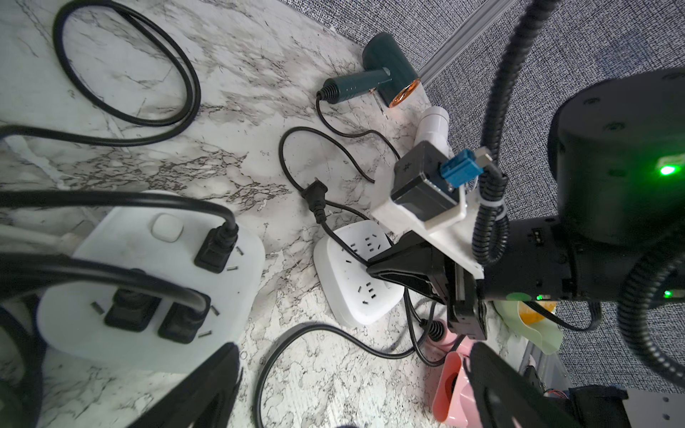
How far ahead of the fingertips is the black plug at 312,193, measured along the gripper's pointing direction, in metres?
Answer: roughly 0.175 m
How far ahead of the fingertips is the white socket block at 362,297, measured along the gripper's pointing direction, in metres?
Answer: roughly 0.114 m
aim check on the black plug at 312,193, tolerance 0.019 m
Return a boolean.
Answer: false
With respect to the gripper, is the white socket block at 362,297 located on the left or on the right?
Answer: right
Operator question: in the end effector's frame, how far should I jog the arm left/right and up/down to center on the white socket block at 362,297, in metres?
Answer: right by 0.013 m and down by 0.083 m
